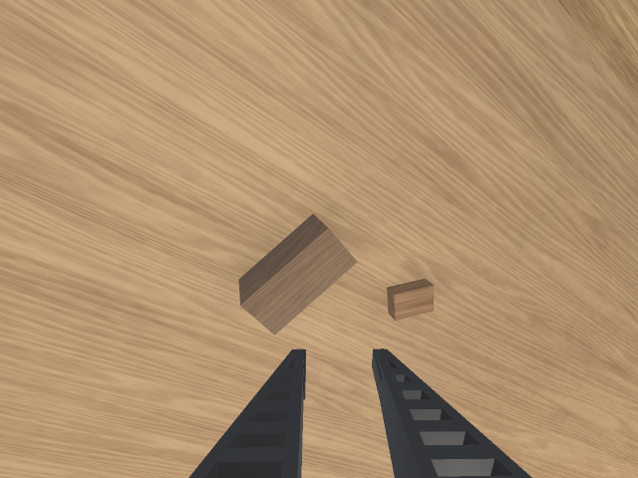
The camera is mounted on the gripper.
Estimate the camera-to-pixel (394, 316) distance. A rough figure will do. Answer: 282 mm
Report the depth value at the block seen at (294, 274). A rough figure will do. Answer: 214 mm
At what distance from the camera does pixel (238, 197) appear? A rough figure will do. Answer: 232 mm
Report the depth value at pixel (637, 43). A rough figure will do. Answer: 506 mm
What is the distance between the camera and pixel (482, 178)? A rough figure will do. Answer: 279 mm
